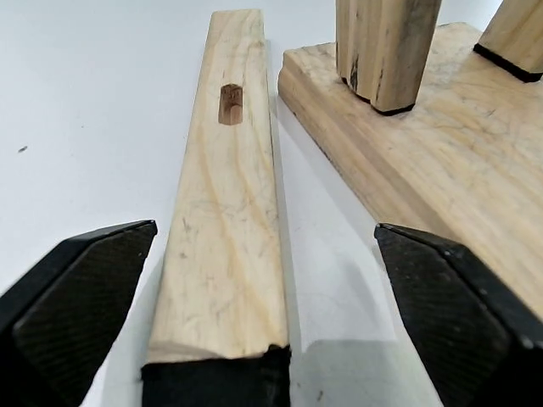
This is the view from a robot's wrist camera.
Operator: depth of the spot at pixel column 77, row 251
I need it in cm.
Robot: 7.5 centimetres
